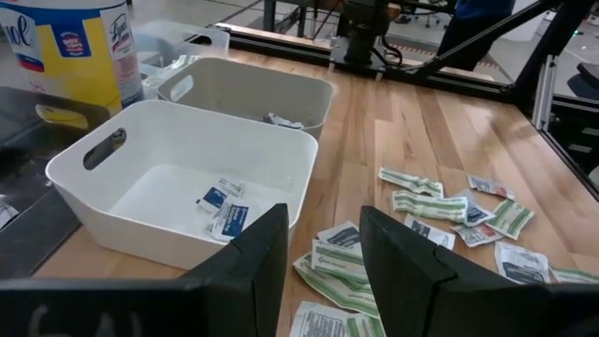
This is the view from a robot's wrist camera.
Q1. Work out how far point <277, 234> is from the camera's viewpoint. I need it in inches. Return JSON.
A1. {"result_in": 3.2}

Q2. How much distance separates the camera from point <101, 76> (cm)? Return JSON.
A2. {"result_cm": 29.6}

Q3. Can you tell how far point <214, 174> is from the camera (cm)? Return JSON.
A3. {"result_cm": 34.6}

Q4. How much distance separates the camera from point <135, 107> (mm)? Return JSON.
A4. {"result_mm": 300}

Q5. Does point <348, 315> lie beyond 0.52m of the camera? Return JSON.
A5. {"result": false}

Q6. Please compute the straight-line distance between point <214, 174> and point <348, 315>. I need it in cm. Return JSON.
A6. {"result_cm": 20.5}

